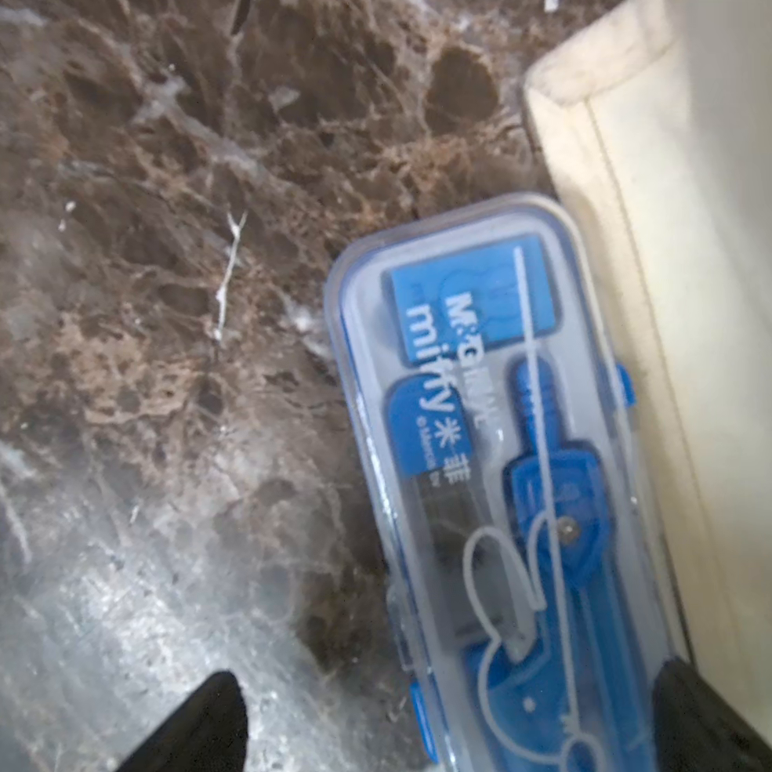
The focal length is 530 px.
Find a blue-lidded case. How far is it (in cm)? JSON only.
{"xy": [486, 386], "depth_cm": 9.9}
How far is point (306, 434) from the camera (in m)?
0.113
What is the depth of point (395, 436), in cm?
9.9
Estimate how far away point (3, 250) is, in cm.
11.2
